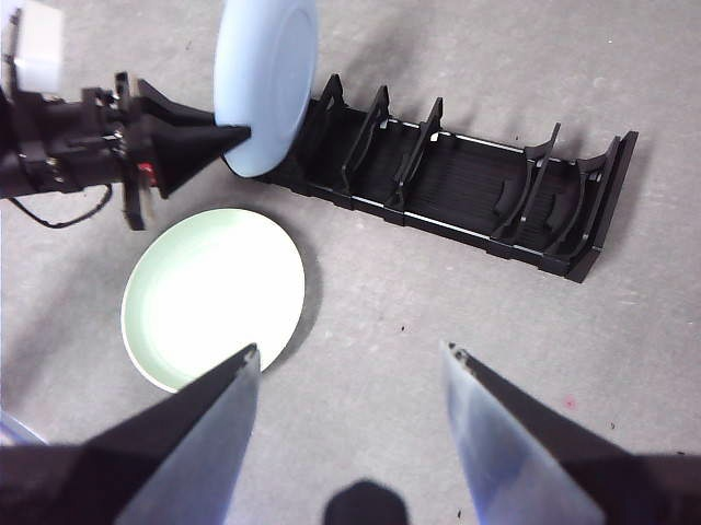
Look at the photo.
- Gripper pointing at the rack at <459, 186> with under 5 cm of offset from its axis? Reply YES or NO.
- NO
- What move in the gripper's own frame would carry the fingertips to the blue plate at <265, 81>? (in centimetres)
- left 7.6 cm / up 6.3 cm / forward 32.4 cm
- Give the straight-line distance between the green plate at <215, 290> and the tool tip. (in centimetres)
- 44.3 cm
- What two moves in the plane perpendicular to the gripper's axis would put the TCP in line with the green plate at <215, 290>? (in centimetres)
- left 15.7 cm / down 15.2 cm
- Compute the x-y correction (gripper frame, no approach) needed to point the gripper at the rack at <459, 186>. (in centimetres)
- right 10.6 cm / down 4.3 cm
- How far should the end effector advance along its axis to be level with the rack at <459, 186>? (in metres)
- 0.409 m
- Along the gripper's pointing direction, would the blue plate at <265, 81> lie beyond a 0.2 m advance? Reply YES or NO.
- YES
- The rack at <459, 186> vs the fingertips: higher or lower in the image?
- higher
